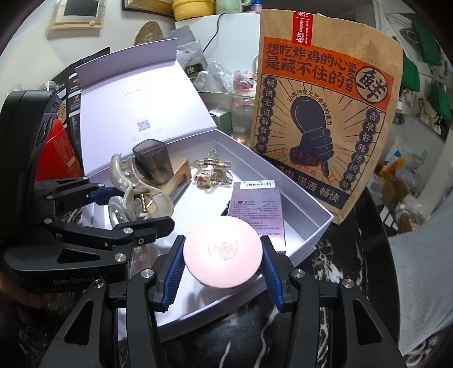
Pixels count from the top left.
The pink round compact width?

4.8 cm

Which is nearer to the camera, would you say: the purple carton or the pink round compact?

the pink round compact

